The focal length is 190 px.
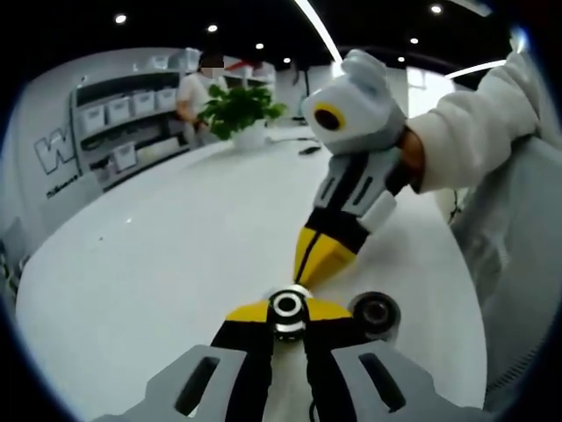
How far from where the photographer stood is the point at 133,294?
0.144 meters

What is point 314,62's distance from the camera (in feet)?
11.792

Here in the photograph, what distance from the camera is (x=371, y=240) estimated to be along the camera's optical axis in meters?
0.201

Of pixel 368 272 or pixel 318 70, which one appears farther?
pixel 318 70

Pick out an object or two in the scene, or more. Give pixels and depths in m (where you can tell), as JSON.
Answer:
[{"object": "small metal wheel", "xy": [289, 304], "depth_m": 0.127}, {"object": "person", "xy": [194, 88]}, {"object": "potted plant", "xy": [238, 113], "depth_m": 0.619}]

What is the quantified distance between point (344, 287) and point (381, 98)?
0.162m

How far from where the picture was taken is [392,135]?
0.119 m

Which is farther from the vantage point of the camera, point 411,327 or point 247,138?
point 247,138

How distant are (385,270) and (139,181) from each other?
877 mm

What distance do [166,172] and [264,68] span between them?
428.0 cm

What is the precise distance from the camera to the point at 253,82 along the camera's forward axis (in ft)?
10.110

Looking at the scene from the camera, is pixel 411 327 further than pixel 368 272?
No

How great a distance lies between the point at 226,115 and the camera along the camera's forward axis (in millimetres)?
617

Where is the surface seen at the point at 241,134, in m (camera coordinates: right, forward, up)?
(-0.175, 0.693, 0.332)

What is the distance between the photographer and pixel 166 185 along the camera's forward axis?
0.477 metres

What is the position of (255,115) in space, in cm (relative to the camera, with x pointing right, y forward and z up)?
(-11.5, 64.0, 38.6)

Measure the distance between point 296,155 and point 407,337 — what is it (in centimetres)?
57.3

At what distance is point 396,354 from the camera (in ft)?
0.150
